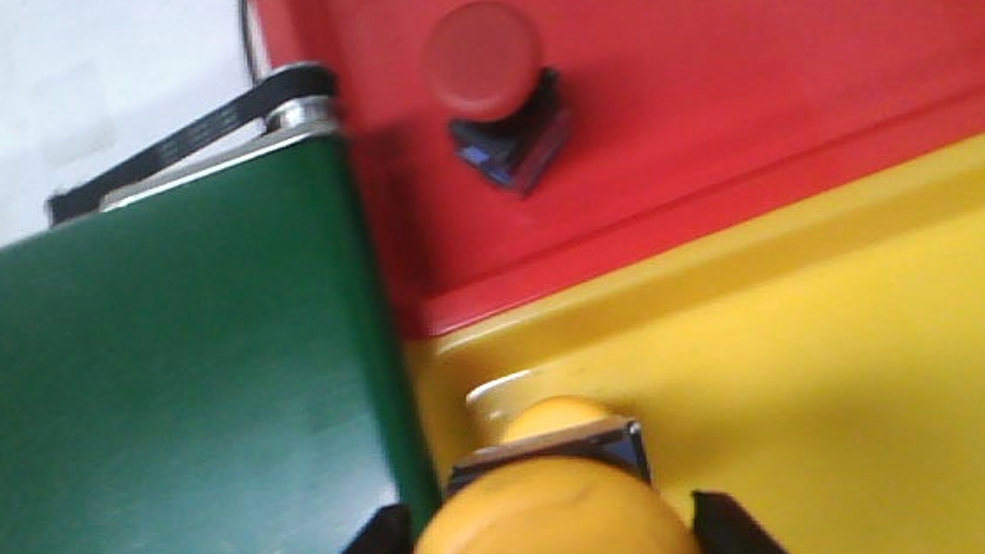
<question>Suppose a half-photo thumbnail must exclude the part of the red tray at x=752, y=71. Which half, right or left, should it show?</question>
<answer>left</answer>
<question>Which way should a virtual pan shift the view, right or left, so that the red tray at x=752, y=71 drifts toward the edge?</question>
<answer>left</answer>
